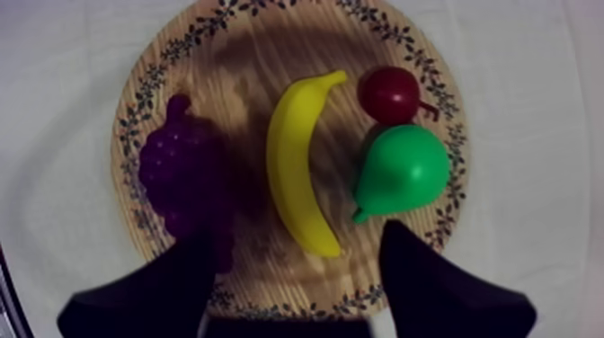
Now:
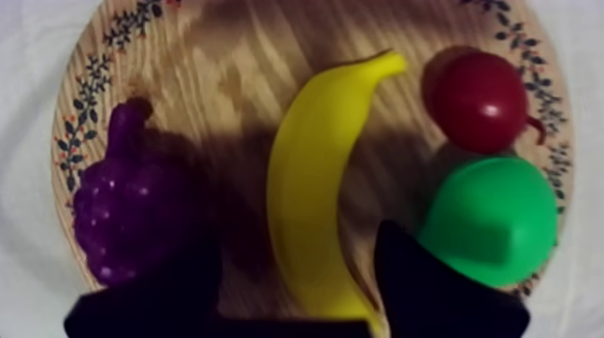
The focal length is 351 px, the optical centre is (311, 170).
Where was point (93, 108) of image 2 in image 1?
[150, 99]
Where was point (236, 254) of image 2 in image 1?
[241, 200]
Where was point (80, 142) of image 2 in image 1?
[138, 121]
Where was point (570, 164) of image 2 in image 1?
[465, 139]
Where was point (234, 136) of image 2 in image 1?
[243, 121]
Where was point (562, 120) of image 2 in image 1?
[455, 109]
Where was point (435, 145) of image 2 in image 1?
[367, 127]
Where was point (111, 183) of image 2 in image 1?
[175, 137]
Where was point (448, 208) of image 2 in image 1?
[374, 156]
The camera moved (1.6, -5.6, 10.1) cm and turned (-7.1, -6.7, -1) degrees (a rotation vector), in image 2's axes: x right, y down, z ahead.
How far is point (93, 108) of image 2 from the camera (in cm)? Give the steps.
Match in image 1: (150, 99)
Lens distortion: too large to triangulate
Estimated depth ~ 15.3 cm
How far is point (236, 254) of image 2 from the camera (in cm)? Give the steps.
Match in image 1: (241, 200)
Lens distortion: small
With the camera's turn undone = (241, 200) rotated by (7.1, 6.7, 1) degrees = (283, 155)
Disparity in y = 155 - 254 = -99 px
Pixels from centre = 155 - 170 = -15 px
Depth = (focal length * move down - pixels from centre * move ahead) / disparity = (351 * (-5.6) - (-15) * 10.1) / (-99) = (-1965.6 - (-151.5)) / (-99) = -1814.1 / (-99) = 18.3 cm
